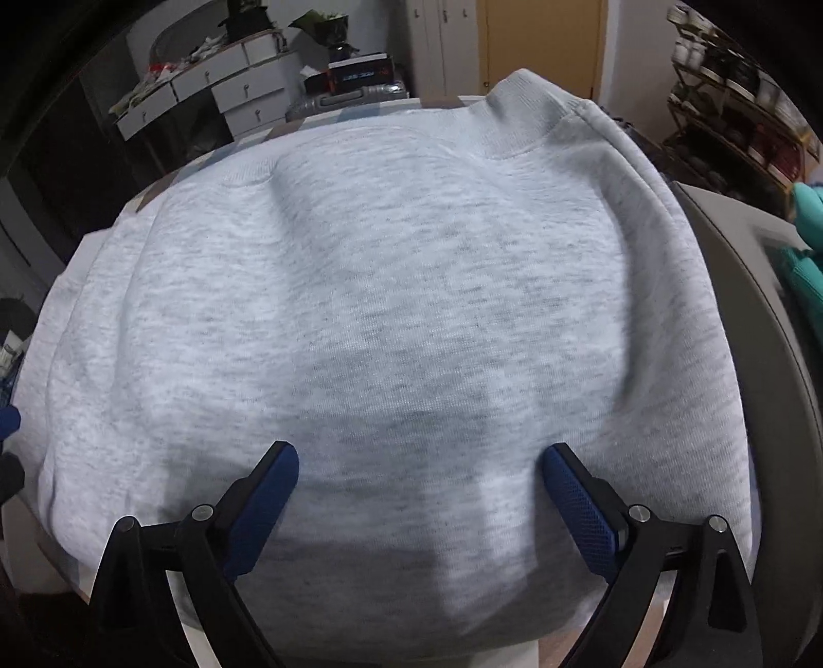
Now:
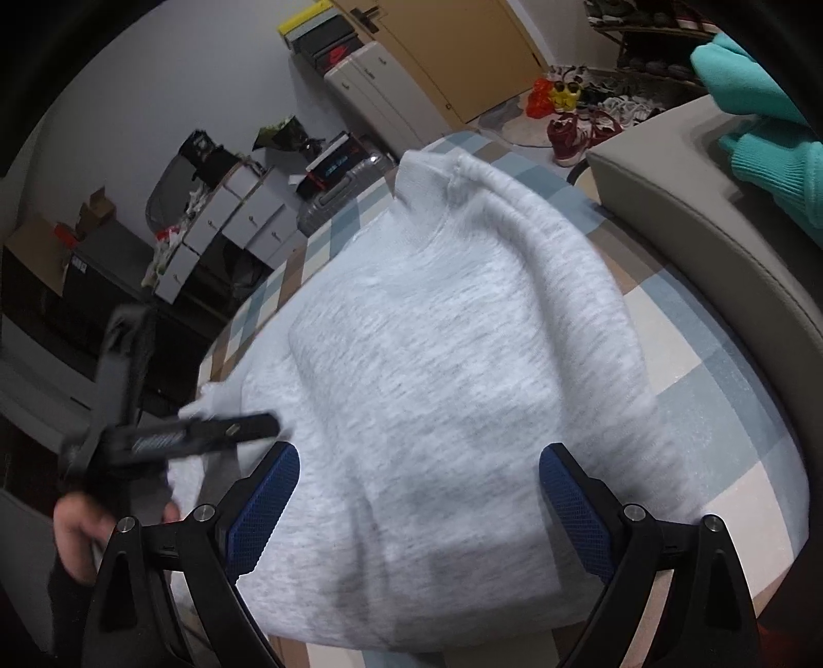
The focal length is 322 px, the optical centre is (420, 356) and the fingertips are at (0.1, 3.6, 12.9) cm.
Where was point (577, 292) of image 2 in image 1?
[696, 279]
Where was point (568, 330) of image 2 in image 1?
[681, 310]
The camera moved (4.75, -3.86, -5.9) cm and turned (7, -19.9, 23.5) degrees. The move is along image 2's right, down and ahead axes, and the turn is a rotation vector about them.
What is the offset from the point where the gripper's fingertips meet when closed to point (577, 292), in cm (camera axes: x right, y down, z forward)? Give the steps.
Match in image 1: (696, 279)
Lens distortion: too large to triangulate
Estimated depth ≈ 12.1 cm
Right of the camera ≈ 6.6 cm
Down from the camera ≈ -2.7 cm
Offset = (right, down, depth) - fingertips = (6.6, -2.7, 12.1) - (0.1, 3.6, 12.9) = (6.5, -6.3, -0.8) cm
Between the fingers? no
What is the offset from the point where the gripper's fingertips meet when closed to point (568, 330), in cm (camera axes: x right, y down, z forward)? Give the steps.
Match in image 1: (681, 310)
Lens distortion: too large to triangulate
Estimated depth ≈ 12.1 cm
Right of the camera ≈ 6.1 cm
Down from the camera ≈ -1.1 cm
Offset = (right, down, depth) - fingertips = (6.1, -1.1, 12.1) - (0.1, 3.6, 12.9) = (6.0, -4.7, -0.8) cm
Between the fingers? no
